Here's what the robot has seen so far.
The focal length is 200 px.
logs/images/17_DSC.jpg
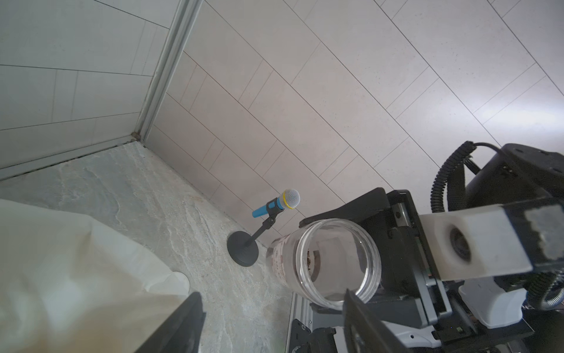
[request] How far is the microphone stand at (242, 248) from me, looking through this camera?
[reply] 0.621 m
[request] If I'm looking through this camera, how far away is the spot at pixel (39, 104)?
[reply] 0.380 m
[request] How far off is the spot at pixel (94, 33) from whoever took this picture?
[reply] 0.377 m
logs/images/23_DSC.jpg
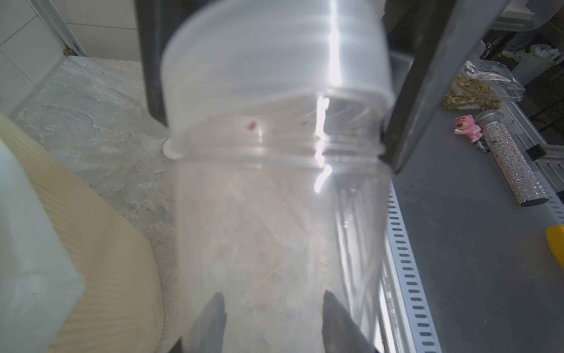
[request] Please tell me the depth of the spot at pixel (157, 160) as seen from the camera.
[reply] 0.409 m
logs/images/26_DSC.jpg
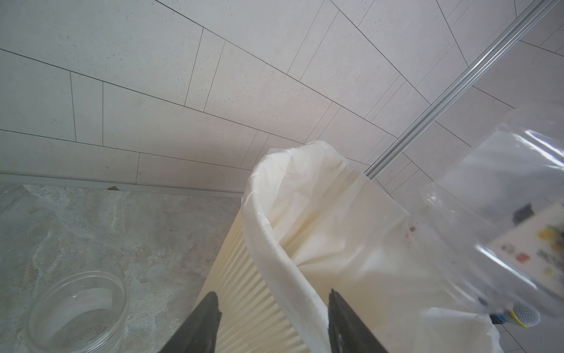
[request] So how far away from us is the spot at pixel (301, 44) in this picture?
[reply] 0.383 m
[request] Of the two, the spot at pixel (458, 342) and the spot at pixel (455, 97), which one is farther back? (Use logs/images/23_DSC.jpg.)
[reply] the spot at pixel (455, 97)
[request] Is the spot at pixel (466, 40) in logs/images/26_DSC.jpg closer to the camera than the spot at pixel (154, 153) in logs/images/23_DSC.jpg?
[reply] no
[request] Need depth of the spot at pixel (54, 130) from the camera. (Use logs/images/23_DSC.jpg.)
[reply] 0.421 m
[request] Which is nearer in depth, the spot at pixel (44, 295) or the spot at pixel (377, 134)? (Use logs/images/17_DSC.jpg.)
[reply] the spot at pixel (44, 295)
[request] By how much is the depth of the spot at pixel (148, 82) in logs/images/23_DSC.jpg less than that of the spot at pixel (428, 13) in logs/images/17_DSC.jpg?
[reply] 0.370 m
